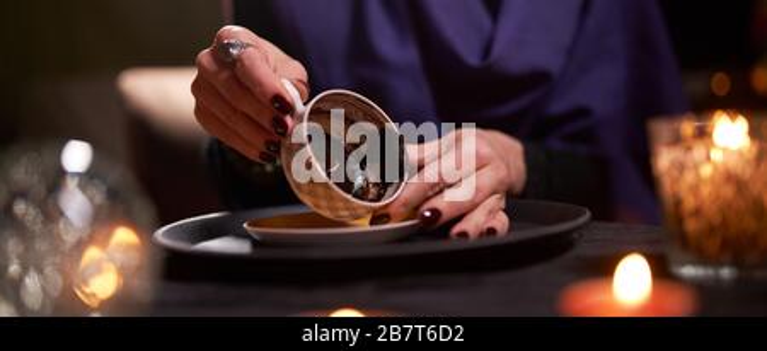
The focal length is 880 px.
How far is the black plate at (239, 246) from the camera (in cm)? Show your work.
Endpoints: (152, 238), (585, 224)
True size ≈ 25.9 cm
Apparent size = √((585 − 152)² + (238 − 224)²) = 433 px
Distance = focal length × true size / apparent size = 880 × 25.9 / 433 = 52.6 cm
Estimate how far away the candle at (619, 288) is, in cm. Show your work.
Endpoints: (559, 295), (697, 295)
True size ≈ 6.6 cm
Apparent size = 697 − 559 = 138 px
Distance = focal length × true size / apparent size = 880 × 6.6 / 138 = 42.1 cm
